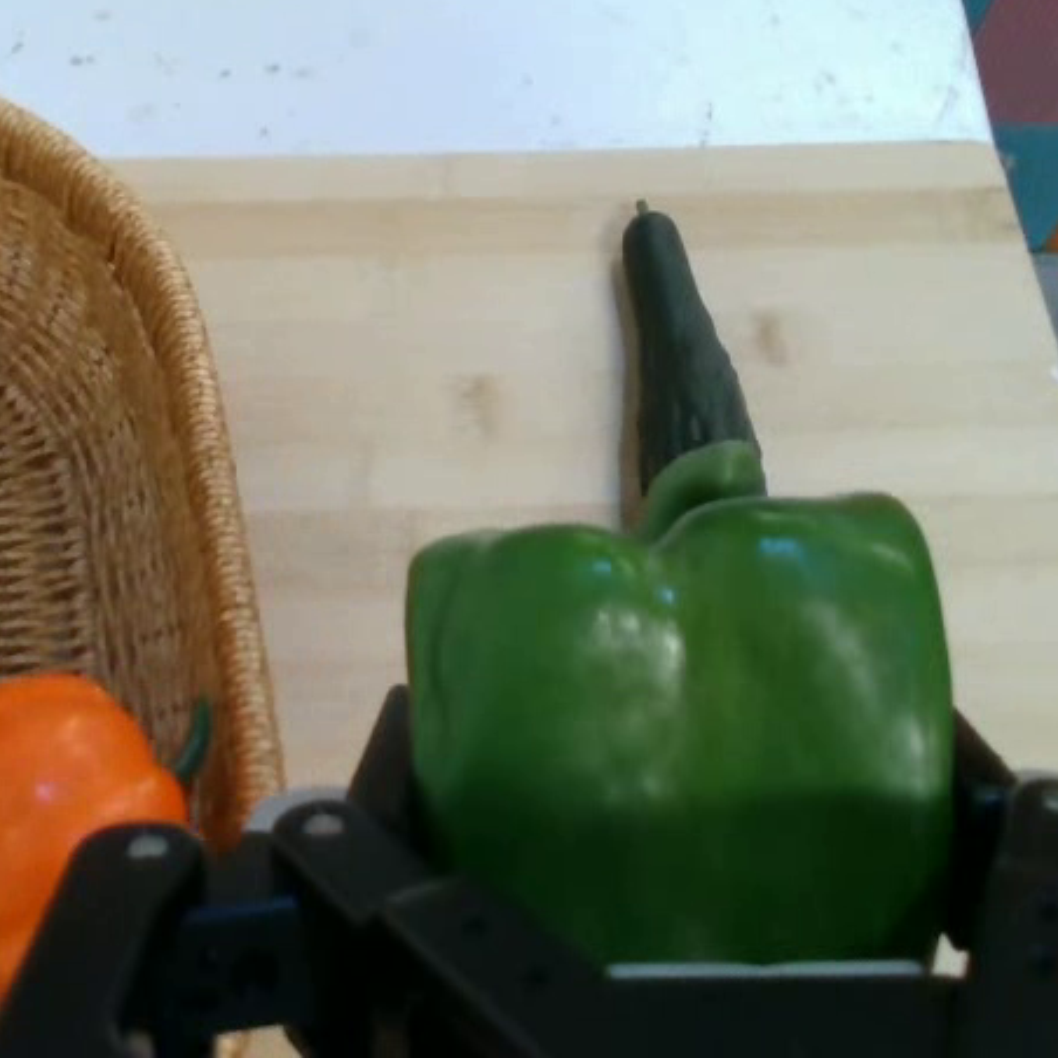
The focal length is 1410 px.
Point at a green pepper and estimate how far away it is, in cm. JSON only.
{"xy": [684, 717], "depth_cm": 14.4}
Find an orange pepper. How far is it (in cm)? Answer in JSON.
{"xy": [36, 764], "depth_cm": 30.1}
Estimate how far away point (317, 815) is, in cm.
13.4
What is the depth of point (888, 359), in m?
0.459
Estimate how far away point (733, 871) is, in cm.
14.2
